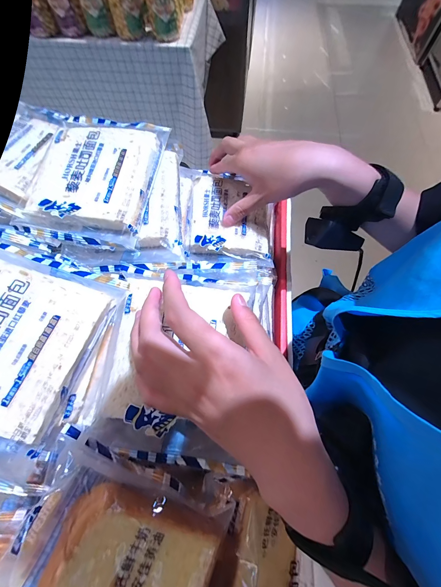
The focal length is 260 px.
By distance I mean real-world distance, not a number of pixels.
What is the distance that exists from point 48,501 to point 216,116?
6.400 ft

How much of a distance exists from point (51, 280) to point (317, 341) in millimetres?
270

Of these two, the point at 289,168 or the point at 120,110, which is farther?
the point at 120,110

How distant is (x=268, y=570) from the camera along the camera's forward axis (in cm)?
17.9

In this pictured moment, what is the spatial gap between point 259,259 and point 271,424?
0.583 feet

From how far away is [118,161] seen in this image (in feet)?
0.791

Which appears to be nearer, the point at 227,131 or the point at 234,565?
the point at 234,565

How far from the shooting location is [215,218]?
11.30 inches

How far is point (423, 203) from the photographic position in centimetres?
27.3

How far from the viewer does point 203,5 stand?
118.8 centimetres

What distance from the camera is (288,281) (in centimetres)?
36.2

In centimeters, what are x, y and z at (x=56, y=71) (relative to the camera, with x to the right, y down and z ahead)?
(-70.9, -96.2, 110.6)

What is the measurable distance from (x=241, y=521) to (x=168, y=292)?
15.7cm

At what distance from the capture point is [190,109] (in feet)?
3.862

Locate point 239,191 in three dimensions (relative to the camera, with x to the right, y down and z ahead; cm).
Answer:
(2.3, -12.1, 30.5)

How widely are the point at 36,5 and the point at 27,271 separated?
1483 millimetres

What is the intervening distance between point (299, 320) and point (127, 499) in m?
0.285

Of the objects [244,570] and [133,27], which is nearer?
[244,570]

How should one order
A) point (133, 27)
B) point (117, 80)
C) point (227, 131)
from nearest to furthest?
point (133, 27)
point (117, 80)
point (227, 131)

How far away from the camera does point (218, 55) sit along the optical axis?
1.351 meters

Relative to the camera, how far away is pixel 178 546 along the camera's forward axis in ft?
0.457

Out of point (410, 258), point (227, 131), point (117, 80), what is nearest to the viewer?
point (410, 258)

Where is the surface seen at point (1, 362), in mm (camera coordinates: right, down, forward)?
(-142, 44, 165)
